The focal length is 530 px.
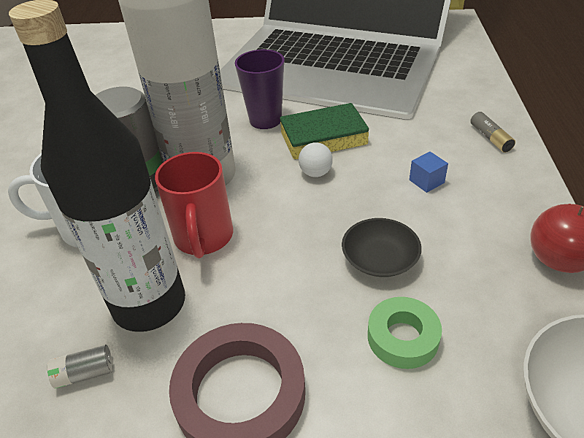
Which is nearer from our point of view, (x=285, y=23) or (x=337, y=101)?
(x=337, y=101)

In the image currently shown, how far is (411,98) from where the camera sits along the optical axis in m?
0.770

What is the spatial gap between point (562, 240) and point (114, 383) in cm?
43.7

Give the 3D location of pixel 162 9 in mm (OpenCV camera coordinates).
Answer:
(-122, -197, 499)

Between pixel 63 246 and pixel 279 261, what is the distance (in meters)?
0.251

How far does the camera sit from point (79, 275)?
57.3 centimetres

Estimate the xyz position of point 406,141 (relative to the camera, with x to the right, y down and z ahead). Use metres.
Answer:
(0.156, -0.105, 0.717)

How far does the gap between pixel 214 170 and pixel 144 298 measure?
16.3cm

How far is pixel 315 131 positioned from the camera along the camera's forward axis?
2.292ft

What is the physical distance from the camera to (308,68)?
85.2cm

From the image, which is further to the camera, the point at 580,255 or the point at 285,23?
the point at 285,23

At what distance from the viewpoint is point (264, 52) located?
0.730m

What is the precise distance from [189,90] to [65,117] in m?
0.209

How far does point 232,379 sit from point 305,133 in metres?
0.346

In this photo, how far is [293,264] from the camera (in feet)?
1.864

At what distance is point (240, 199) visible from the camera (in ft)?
2.128

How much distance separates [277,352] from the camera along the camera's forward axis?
46.3 centimetres

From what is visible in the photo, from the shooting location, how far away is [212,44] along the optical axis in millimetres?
558

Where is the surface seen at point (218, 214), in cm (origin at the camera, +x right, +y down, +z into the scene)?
(-7.8, -0.5, 56.0)

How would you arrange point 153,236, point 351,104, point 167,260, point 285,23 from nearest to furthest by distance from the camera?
point 153,236 < point 167,260 < point 351,104 < point 285,23

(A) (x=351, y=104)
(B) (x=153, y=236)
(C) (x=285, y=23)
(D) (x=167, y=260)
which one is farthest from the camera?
(C) (x=285, y=23)

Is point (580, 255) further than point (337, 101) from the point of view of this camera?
No

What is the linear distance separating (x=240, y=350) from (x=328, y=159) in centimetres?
26.8
